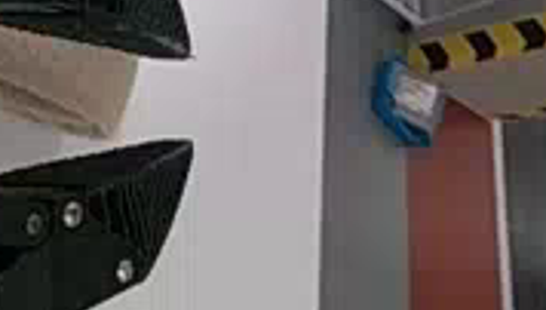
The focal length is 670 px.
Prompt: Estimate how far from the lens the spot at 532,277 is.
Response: around 10.6 feet

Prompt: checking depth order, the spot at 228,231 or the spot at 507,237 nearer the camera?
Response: the spot at 228,231

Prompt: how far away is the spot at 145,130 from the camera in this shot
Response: around 1.5 feet

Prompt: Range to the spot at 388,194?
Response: around 7.3 feet

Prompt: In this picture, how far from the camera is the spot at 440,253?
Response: around 8.1 feet

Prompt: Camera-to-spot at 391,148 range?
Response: around 7.5 feet

